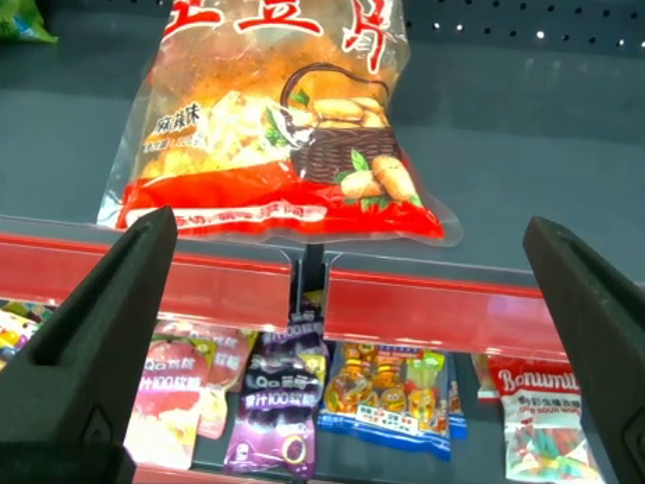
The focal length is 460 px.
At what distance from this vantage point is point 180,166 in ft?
0.836

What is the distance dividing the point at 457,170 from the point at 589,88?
0.189 m

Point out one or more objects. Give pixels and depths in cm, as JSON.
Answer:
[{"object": "small label holder", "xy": [251, 293], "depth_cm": 25.8}, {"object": "red rail", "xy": [14, 261], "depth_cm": 26.7}]

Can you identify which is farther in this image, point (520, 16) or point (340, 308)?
point (520, 16)

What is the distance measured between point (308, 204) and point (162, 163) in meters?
0.088

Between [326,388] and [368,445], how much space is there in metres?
0.088

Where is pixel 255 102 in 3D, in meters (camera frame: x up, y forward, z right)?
(0.075, 0.243, -0.036)

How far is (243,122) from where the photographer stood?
0.798ft

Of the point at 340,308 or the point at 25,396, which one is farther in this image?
the point at 340,308

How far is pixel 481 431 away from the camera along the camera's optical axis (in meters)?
0.584

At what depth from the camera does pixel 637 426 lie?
0.079m

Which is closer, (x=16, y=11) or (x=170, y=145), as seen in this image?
(x=170, y=145)

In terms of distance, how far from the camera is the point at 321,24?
25.8 centimetres

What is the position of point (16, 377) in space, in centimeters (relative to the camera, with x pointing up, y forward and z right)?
(-2.2, 7.2, -4.9)

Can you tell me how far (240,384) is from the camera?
621 millimetres

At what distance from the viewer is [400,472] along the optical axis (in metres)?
0.552

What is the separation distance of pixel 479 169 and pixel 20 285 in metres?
0.302

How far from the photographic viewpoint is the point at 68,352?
0.259 feet
